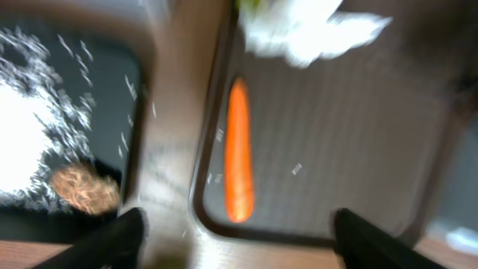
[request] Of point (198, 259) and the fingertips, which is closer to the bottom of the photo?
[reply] point (198, 259)
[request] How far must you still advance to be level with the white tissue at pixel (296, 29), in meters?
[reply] 0.179 m
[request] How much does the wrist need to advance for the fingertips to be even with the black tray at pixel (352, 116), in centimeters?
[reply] 19.5 cm
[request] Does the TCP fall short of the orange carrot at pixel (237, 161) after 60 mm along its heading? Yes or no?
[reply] yes
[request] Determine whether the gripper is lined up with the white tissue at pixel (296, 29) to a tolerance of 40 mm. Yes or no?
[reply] no
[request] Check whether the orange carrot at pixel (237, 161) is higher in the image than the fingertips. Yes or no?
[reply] yes
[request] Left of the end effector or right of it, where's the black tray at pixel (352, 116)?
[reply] right
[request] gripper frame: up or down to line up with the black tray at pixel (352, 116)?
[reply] down
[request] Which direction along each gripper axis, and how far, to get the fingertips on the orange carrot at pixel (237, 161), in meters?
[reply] 0.003 m left, 0.061 m down, 0.140 m forward
